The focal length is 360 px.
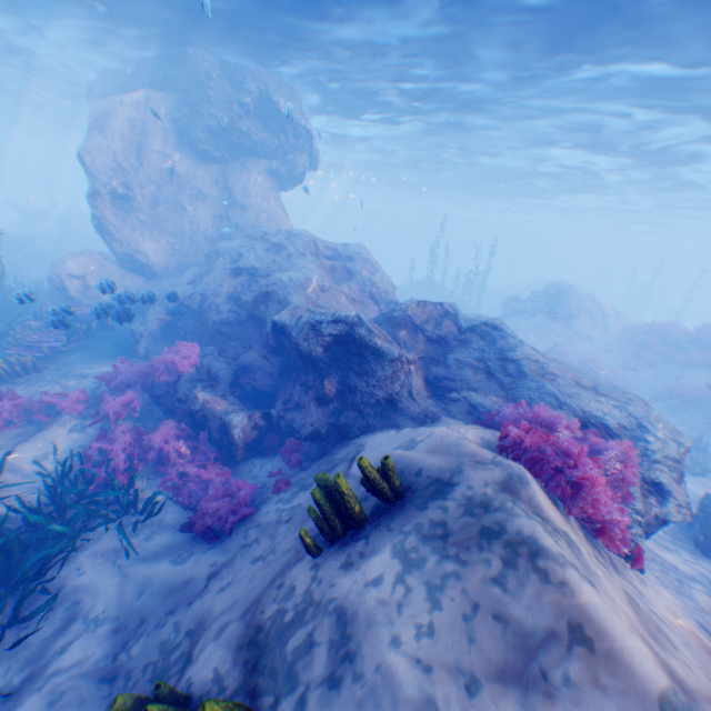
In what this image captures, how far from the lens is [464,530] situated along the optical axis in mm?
3184

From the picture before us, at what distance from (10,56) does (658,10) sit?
3112 centimetres

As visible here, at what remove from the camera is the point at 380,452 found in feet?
17.0

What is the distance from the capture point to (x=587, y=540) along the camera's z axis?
449 cm

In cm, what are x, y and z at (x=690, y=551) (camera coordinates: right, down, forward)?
(744, 435, 789)

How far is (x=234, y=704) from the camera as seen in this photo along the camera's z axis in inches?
106

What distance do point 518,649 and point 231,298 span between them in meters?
12.2

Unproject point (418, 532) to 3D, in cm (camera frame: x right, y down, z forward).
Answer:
(59, 165, 332)

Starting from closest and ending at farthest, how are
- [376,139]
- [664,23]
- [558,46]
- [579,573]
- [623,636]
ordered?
1. [623,636]
2. [579,573]
3. [664,23]
4. [558,46]
5. [376,139]

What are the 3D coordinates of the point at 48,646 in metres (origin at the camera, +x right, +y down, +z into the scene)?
(-4.02, 3.80, 4.65)

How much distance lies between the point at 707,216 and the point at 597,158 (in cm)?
2290

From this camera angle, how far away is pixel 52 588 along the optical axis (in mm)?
5344

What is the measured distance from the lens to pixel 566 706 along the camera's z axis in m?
2.24

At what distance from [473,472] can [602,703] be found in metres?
1.78

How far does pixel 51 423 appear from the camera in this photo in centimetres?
843

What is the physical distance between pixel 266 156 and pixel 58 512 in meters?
17.9

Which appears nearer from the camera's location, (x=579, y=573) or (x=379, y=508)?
(x=579, y=573)

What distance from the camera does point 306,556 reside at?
3.99 m

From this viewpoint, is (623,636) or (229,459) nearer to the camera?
(623,636)

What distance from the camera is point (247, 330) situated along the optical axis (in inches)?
442

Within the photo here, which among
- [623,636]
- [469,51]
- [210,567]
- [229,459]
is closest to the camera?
[623,636]

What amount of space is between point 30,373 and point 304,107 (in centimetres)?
2031

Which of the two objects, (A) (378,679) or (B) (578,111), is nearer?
(A) (378,679)
